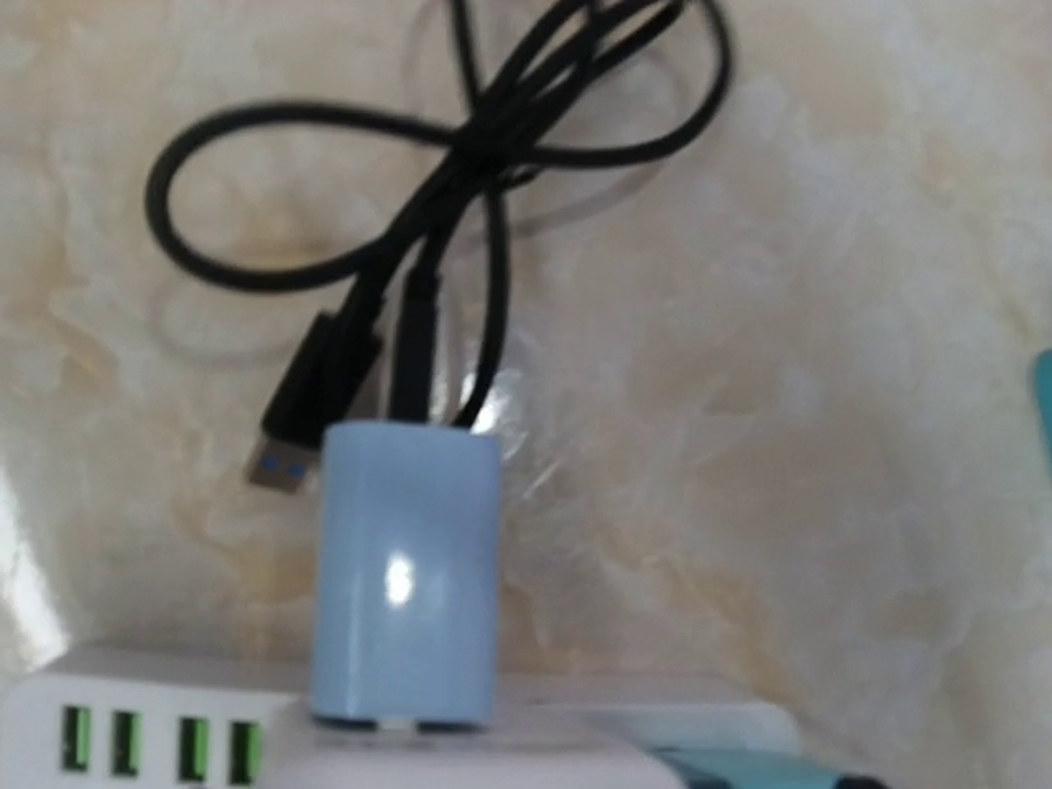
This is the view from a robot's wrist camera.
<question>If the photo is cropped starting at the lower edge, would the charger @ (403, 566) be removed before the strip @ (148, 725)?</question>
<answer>No</answer>
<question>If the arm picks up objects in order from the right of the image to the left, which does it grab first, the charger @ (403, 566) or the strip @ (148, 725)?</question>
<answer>The charger</answer>
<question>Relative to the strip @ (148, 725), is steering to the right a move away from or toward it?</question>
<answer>Away from</answer>
